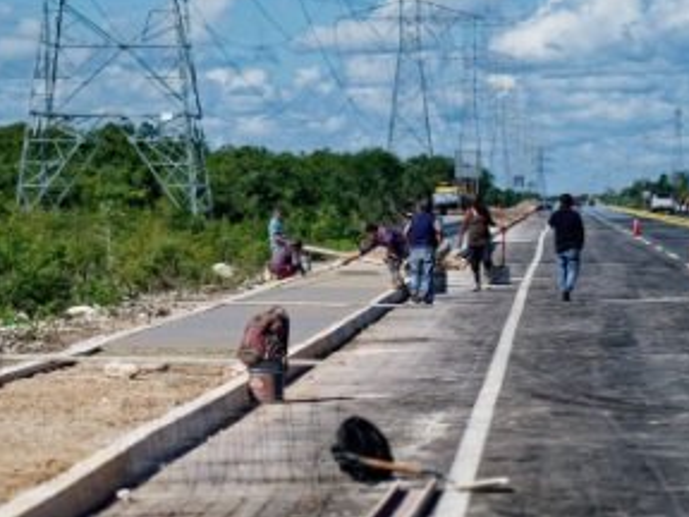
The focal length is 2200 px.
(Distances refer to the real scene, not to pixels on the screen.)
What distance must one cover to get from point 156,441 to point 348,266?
1413 inches

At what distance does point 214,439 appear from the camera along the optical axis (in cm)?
1662

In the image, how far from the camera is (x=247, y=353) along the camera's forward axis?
19.2m

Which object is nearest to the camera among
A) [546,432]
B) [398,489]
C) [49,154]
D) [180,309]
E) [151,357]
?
[398,489]

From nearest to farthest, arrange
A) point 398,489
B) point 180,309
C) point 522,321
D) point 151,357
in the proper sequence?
1. point 398,489
2. point 151,357
3. point 522,321
4. point 180,309

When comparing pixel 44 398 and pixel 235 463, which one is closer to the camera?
pixel 235 463

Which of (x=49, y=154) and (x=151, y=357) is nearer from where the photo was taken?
(x=151, y=357)

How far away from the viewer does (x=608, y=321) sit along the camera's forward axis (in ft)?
100

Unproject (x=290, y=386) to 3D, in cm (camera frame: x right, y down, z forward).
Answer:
(-52, 124, 2137)

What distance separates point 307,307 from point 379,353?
26.9 feet

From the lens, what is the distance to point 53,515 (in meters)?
11.9

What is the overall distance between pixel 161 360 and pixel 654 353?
18.1 feet

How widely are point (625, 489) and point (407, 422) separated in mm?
4517

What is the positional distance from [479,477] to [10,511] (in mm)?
3309

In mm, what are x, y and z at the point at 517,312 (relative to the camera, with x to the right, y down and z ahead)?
(2656, 825, 33638)

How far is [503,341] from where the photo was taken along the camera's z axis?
26955 millimetres

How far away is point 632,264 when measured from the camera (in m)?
53.9

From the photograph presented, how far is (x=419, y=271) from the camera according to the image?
36769 millimetres

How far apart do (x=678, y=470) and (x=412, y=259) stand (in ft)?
75.7

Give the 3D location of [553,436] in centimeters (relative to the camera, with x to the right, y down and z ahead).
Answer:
(151, 129, 1583)

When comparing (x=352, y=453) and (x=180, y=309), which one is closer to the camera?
(x=352, y=453)

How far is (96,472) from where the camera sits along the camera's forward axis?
13.1 metres

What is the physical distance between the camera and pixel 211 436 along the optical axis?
16.8m
